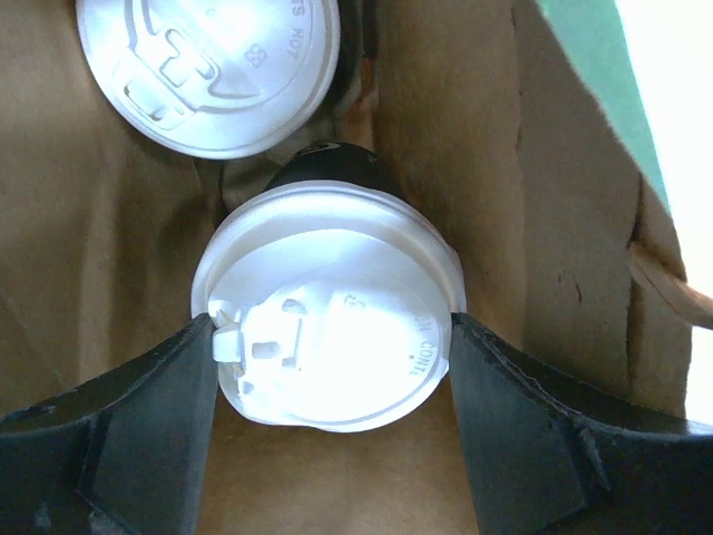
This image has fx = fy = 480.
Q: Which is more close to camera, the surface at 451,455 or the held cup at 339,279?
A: The nearer to the camera, of the surface at 451,455 and the held cup at 339,279, is the held cup at 339,279.
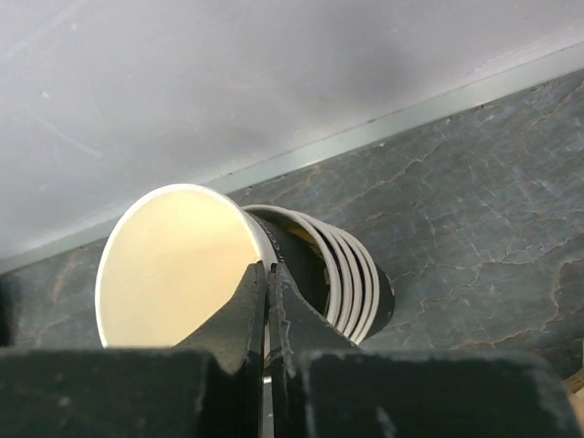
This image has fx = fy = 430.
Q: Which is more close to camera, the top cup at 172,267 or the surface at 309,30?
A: The nearer to the camera, of the top cup at 172,267 and the surface at 309,30, is the top cup at 172,267.
